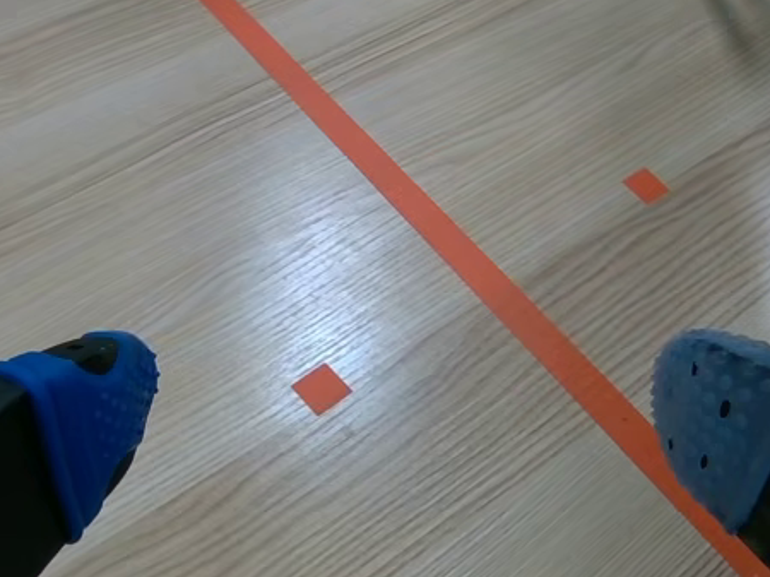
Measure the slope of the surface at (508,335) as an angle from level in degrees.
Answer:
0°.
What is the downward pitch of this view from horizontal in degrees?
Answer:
59°.
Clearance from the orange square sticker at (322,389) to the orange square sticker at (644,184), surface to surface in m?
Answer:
0.192 m.
